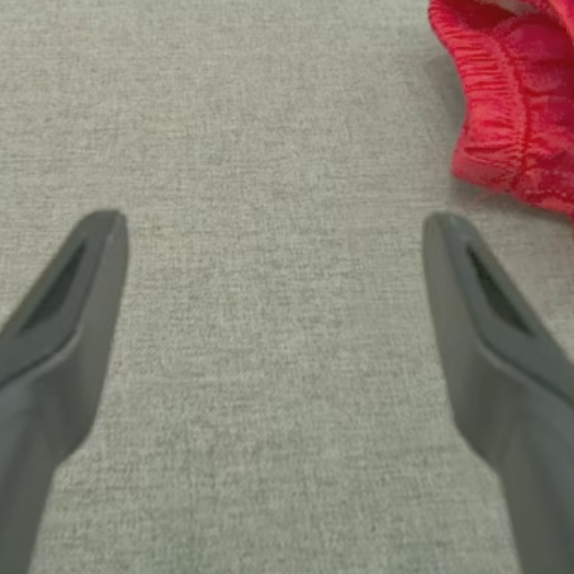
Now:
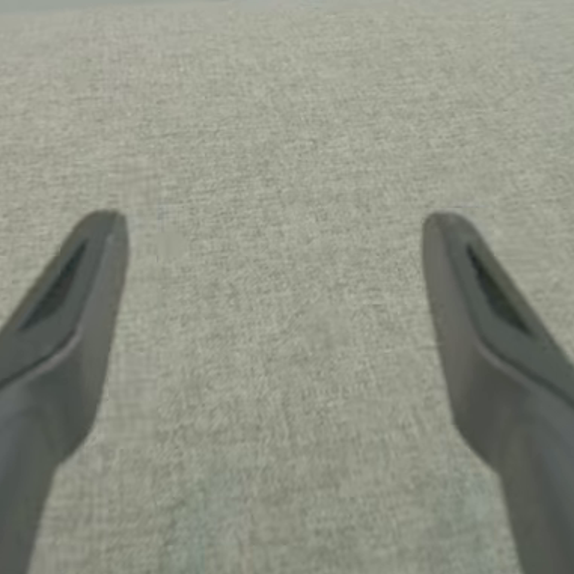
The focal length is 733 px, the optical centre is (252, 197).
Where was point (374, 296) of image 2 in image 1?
[406, 77]
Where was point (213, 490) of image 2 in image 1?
[300, 154]
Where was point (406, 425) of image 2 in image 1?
[420, 136]
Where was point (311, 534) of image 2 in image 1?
[359, 176]
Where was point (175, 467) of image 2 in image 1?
[278, 143]
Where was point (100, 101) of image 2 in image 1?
out of view
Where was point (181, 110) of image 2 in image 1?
out of view
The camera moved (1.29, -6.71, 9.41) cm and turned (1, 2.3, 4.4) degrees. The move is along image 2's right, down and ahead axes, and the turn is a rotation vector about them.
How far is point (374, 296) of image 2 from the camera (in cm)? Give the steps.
Match in image 1: (406, 77)
Lens distortion: small
With the camera's turn undone = (406, 77) rotated by (-1, -2.3, -4.4) degrees = (366, 81)
Disparity in y = 81 - 296 = -215 px
Pixels from centre = 81 - 197 = -116 px
Depth = (focal length * move down - pixels from centre * move ahead) / disparity = (733 * (-6.71) - (-116) * 9.41) / (-215) = (-4918.43 - (-1091.56)) / (-215) = -3826.87 / (-215) = 17.8 cm
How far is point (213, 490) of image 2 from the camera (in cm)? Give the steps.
Match in image 1: (300, 154)
Lens distortion: small
With the camera's turn undone = (300, 154) rotated by (-1, -2.3, -4.4) degrees = (268, 164)
Disparity in y = 164 - 490 = -326 px
Pixels from centre = 164 - 197 = -33 px
Depth = (focal length * move down - pixels from centre * move ahead) / disparity = (733 * (-6.71) - (-33) * 9.41) / (-326) = (-4918.43 - (-310.53)) / (-326) = -4607.9 / (-326) = 14.1 cm
